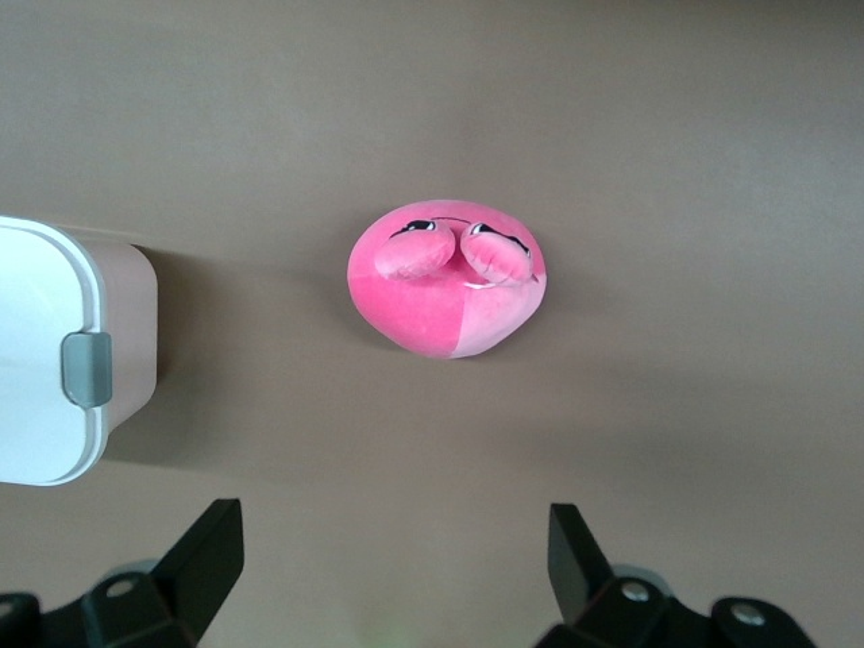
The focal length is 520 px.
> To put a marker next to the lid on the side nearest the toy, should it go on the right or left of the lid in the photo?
right
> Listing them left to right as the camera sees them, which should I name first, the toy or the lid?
the lid
